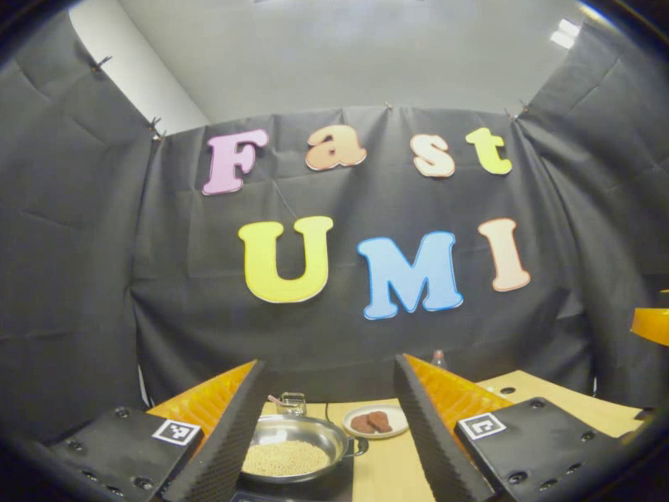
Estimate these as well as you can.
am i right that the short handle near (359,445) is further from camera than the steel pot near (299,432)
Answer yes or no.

No.

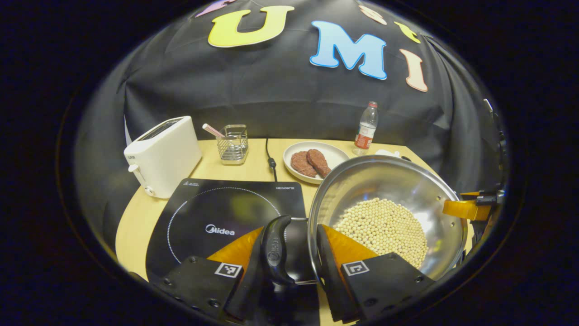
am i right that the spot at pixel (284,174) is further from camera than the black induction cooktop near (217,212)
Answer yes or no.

Yes.

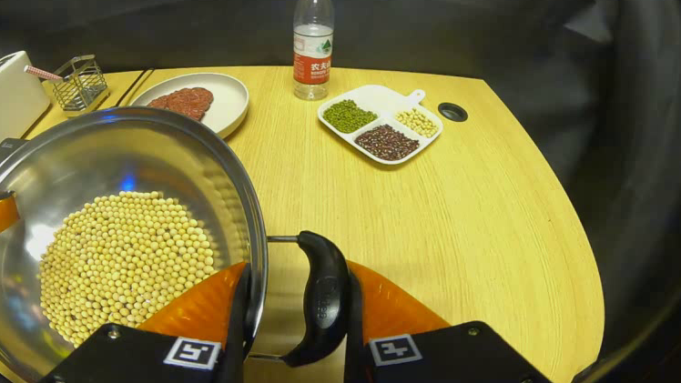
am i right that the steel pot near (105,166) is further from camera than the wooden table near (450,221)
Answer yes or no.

No.

